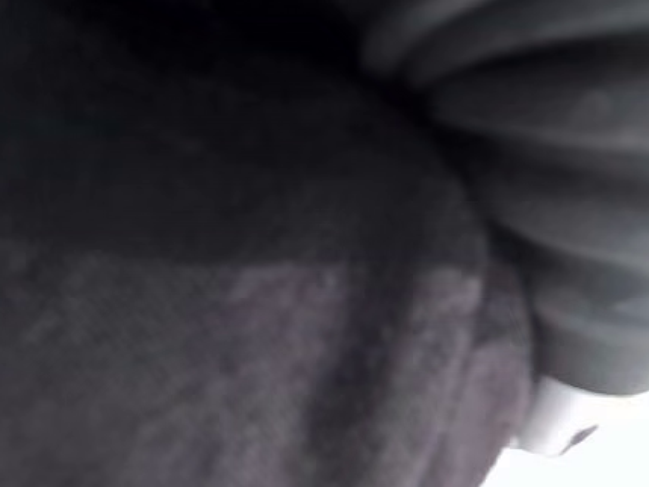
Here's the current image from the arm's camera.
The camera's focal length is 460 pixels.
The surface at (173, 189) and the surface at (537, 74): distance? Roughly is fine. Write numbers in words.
fifty-nine millimetres

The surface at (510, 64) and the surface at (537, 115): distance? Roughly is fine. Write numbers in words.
eight millimetres

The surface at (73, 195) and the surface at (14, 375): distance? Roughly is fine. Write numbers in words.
thirty millimetres

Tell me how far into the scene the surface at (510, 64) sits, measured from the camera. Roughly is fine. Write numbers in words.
sixty-five millimetres

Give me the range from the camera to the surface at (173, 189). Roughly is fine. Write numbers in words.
eighty-two millimetres

